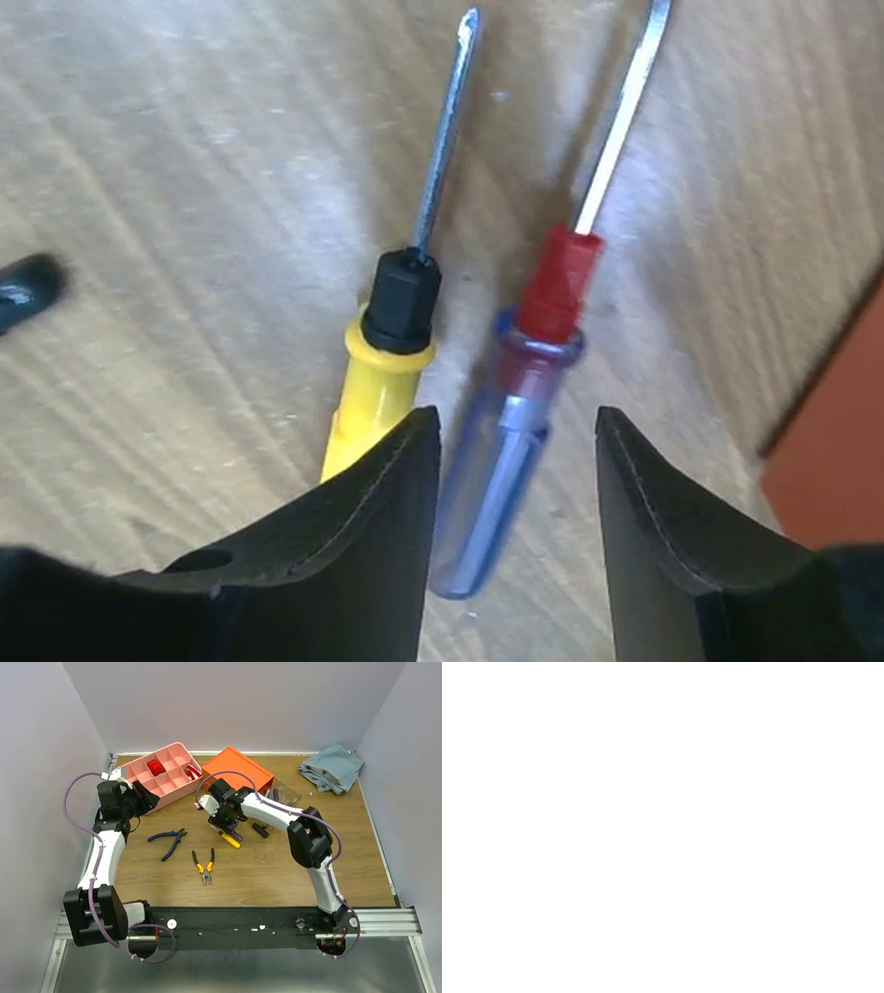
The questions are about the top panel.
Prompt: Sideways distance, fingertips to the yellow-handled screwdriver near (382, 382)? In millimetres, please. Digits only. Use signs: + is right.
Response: -28

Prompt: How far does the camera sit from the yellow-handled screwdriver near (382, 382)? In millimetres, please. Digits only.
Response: 149

